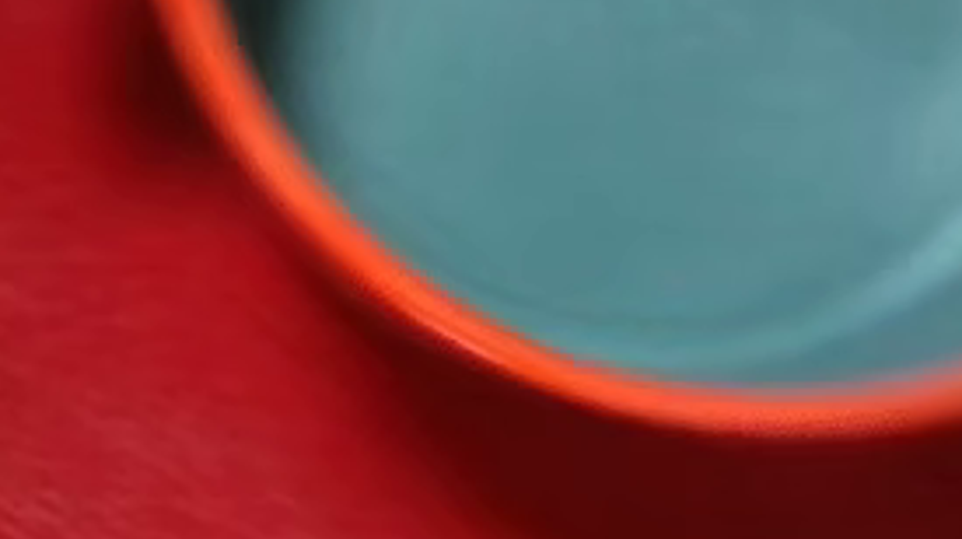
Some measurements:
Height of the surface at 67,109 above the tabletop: 0.0 cm
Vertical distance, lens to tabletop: 29.9 cm
